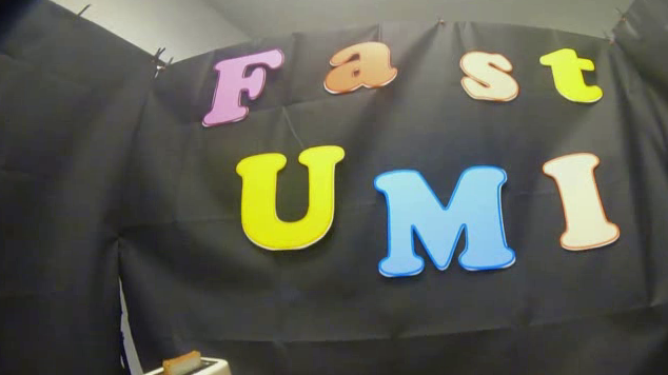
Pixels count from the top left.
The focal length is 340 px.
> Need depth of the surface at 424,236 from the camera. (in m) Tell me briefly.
In camera coordinates, the surface at 424,236 has a depth of 0.78 m.
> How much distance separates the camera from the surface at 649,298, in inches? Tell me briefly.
Along the camera's viewing axis, the surface at 649,298 is 20 in out.
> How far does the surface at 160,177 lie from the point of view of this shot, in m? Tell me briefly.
In camera coordinates, the surface at 160,177 has a depth of 1.11 m.
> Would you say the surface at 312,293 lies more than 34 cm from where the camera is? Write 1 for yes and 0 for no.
1
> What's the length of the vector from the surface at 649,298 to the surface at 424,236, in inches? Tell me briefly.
Taking depth into account, the surface at 649,298 and the surface at 424,236 are 23 in apart.
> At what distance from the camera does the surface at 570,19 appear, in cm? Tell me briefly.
In camera coordinates, the surface at 570,19 has a depth of 107 cm.
